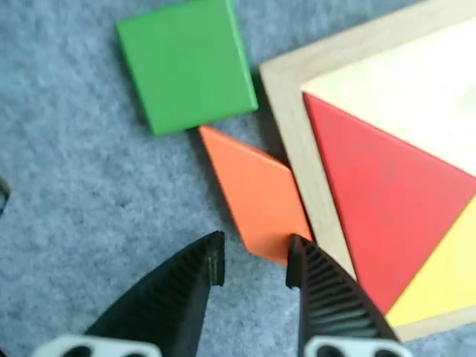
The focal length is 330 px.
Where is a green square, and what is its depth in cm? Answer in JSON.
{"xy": [184, 52], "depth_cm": 9.3}
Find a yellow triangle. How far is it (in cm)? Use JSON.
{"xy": [442, 288], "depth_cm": 12.4}
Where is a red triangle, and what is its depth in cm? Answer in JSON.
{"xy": [400, 197], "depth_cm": 11.2}
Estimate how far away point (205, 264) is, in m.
0.107
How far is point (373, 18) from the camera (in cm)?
9.8
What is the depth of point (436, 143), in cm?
10.8
